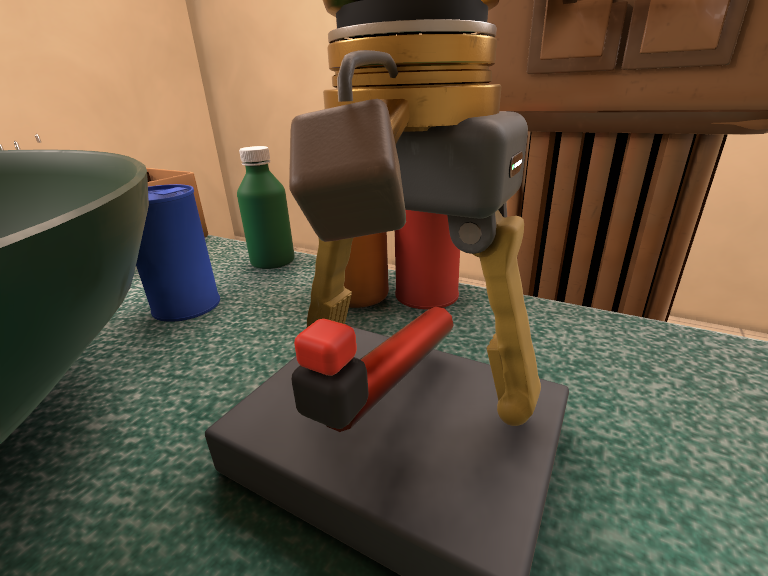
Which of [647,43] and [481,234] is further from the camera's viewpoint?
[647,43]

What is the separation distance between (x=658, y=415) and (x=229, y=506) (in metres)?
0.25

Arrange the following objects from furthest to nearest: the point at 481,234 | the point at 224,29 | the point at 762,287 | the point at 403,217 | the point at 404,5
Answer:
the point at 224,29, the point at 762,287, the point at 481,234, the point at 404,5, the point at 403,217

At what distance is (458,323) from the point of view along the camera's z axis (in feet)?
1.14

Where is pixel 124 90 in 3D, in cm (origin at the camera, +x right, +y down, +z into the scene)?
(-128.0, -97.4, 200.2)

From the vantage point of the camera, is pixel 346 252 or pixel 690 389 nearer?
pixel 346 252

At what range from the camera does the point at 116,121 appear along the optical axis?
2.00m

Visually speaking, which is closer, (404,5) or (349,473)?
(404,5)

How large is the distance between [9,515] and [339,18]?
27.4 centimetres

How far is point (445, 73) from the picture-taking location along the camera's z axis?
13.4 centimetres

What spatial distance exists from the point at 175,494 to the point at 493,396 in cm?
17.4

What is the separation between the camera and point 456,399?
220 millimetres

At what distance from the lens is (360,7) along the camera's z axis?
0.13m

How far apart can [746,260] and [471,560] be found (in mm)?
1895

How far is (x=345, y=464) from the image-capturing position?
18.5 cm

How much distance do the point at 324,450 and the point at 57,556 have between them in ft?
0.41

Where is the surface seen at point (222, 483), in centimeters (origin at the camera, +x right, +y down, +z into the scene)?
(-8.5, 10.3, 21.3)

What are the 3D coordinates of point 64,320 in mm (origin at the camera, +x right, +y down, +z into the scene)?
(-123, 12, 156)

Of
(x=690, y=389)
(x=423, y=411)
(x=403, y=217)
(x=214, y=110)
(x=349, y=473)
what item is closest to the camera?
(x=403, y=217)

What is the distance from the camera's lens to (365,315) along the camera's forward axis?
1.195ft

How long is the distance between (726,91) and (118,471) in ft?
1.97

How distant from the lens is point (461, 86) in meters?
0.13

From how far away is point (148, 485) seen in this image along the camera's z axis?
213 mm
